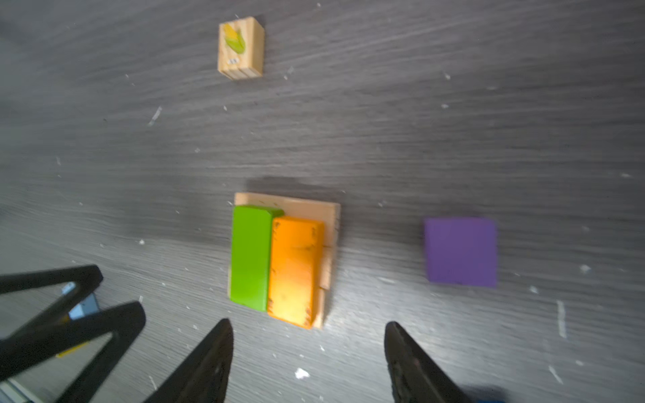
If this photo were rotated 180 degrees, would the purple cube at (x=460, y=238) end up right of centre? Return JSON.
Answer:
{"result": "no"}
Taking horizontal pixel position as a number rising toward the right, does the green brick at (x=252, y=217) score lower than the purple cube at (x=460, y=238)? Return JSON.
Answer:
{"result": "yes"}
